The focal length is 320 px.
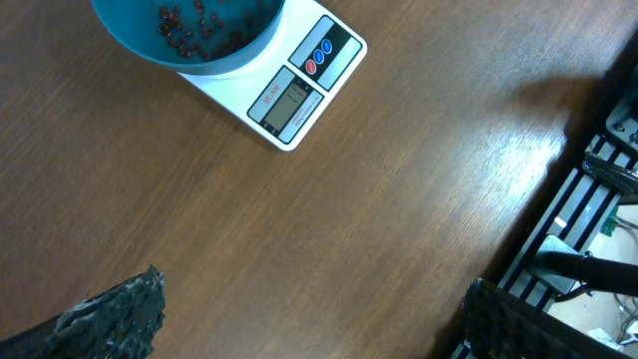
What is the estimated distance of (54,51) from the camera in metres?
0.36

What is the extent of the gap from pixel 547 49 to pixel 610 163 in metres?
0.15

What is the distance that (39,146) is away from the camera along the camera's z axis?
0.35m

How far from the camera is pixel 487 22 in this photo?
38.3 cm

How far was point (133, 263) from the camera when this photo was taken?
344mm

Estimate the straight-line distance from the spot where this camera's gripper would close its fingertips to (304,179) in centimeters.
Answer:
26.6

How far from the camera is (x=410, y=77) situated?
0.37 m

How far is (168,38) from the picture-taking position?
1.067 feet

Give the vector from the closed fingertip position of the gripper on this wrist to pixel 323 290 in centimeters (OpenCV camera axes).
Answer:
(0.5, 8.6, 25.4)

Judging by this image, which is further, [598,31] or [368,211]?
[598,31]

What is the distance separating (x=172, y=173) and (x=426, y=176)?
11.05 inches

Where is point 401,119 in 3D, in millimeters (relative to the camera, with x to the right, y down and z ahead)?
(93, -69, 368)

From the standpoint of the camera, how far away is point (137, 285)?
8.2 cm

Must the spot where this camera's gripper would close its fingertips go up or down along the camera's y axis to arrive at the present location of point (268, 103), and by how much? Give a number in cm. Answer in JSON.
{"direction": "up", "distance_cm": 11.5}

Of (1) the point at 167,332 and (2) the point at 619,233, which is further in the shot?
(2) the point at 619,233

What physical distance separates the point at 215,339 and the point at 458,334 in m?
0.26

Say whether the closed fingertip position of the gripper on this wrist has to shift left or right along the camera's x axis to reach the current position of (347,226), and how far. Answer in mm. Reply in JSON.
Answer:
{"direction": "right", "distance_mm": 31}

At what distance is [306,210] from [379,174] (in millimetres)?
91

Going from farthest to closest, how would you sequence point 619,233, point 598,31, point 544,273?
1. point 598,31
2. point 619,233
3. point 544,273

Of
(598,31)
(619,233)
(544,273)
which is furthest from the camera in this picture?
(598,31)

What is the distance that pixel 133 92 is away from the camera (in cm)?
36.0

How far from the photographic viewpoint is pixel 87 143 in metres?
0.35

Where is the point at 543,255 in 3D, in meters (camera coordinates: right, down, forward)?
(0.235, 0.079, 0.336)

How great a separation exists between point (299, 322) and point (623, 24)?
519 millimetres

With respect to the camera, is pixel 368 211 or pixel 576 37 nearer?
pixel 368 211

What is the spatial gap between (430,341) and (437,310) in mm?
34

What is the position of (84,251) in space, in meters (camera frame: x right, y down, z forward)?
(-0.252, 0.077, 0.343)
